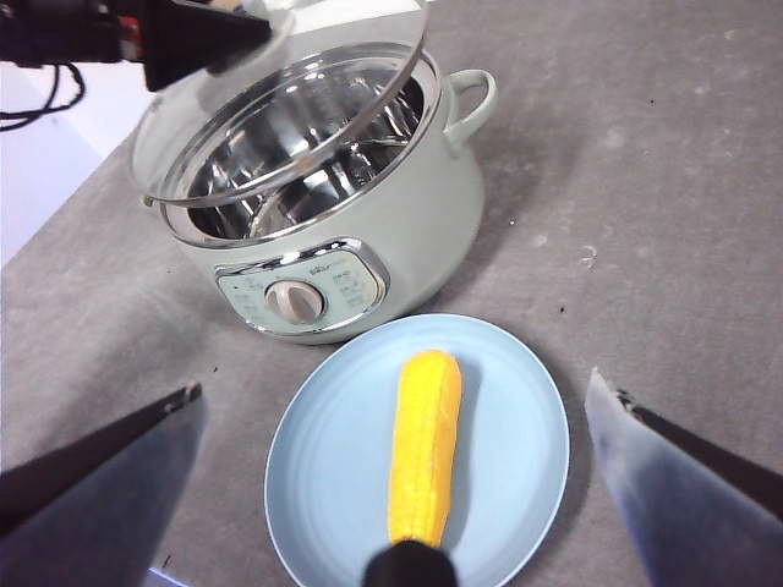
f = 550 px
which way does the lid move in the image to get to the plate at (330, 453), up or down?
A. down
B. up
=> A
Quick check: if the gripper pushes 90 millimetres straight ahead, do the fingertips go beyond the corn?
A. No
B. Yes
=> A
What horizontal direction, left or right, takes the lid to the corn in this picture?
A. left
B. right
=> B
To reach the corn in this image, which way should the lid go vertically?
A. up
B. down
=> B
